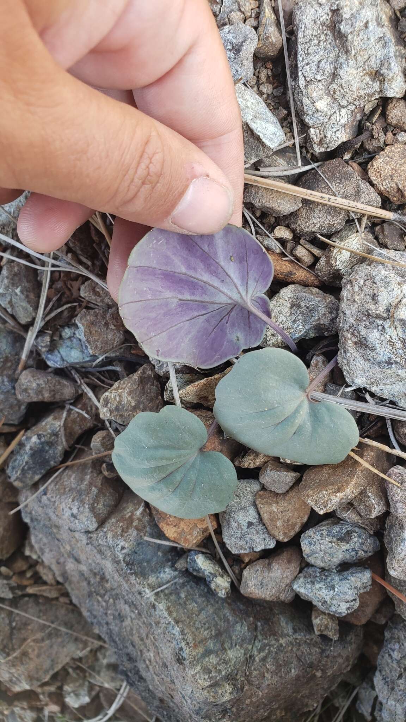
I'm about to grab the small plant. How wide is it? Width-wise, the small plant comes in at 0.076 m.
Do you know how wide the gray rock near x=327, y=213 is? Edge to edge, the gray rock near x=327, y=213 spans 0.026 m.
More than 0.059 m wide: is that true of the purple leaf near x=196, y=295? Nope
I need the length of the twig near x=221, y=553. Measured end to end, the twig near x=221, y=553 is approximately 0.025 m.
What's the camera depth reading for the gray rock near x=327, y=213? The depth of the gray rock near x=327, y=213 is 0.195 m.
